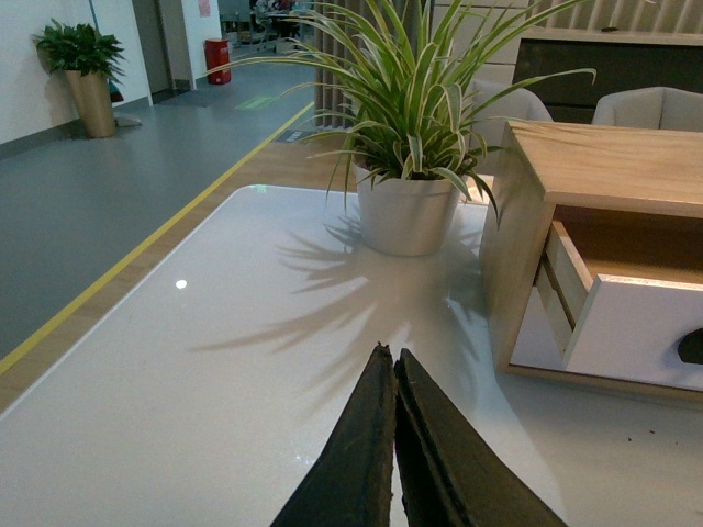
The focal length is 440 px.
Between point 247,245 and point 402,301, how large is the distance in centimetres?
26.9

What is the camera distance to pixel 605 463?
15.07 inches

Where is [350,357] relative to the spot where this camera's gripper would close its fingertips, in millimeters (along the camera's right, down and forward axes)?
(-9, 77, 388)

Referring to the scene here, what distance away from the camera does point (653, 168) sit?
1.338ft

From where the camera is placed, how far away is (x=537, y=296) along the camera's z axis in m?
0.399

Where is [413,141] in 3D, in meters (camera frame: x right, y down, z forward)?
(0.070, -0.143, 0.490)

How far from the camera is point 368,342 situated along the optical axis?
0.512 m

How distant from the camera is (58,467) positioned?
1.202 feet

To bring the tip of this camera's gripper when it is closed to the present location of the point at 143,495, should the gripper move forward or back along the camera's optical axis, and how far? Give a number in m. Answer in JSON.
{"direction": "forward", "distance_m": 0.246}

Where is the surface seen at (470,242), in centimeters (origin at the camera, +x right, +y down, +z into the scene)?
(19.8, -4.5, 72.6)

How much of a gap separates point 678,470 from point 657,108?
1134 mm

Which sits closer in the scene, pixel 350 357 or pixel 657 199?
pixel 657 199

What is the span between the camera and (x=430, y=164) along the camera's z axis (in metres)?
0.582

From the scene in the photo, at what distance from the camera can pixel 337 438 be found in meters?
0.069

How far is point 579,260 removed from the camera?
12.45 inches

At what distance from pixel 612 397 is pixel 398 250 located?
338 millimetres

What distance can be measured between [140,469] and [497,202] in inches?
19.38

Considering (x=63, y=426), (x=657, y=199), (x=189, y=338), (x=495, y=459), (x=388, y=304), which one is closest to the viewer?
(x=495, y=459)

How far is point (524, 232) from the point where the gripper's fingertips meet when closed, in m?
0.342

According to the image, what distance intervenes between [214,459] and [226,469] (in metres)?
0.015

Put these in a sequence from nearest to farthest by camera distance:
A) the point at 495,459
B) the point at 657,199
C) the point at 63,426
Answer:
the point at 495,459 < the point at 657,199 < the point at 63,426

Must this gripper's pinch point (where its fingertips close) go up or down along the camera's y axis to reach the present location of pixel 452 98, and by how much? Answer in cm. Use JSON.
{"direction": "up", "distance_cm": 18.7}

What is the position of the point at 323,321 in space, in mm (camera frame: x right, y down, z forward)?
(-34, 64, 544)

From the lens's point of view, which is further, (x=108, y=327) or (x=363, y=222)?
(x=363, y=222)

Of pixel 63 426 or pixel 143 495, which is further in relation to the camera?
pixel 63 426

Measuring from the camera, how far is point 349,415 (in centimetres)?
7.5

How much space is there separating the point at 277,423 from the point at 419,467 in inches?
14.31
